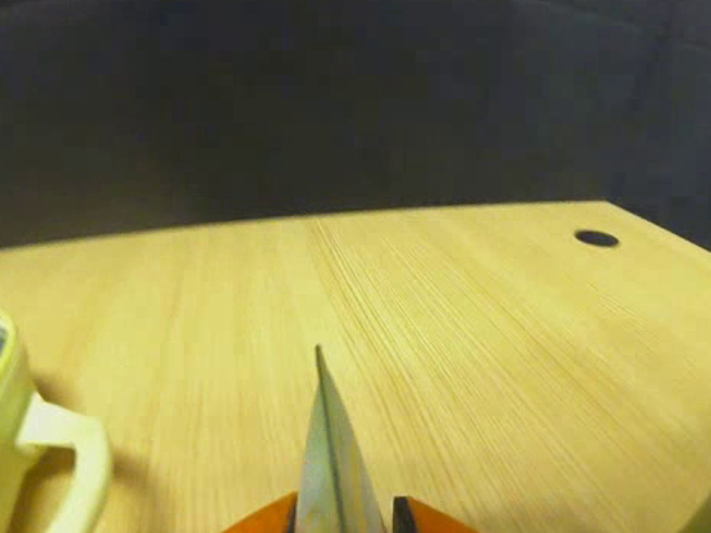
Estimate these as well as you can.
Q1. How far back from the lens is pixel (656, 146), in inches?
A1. 25.7 in

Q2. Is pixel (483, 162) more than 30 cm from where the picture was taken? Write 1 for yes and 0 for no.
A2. 1

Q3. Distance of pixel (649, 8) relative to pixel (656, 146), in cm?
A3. 25.6 cm

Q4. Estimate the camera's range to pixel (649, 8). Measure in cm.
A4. 53.8 cm

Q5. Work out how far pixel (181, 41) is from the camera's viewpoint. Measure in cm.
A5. 45.4 cm

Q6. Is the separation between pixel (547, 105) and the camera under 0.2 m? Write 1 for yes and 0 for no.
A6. 0

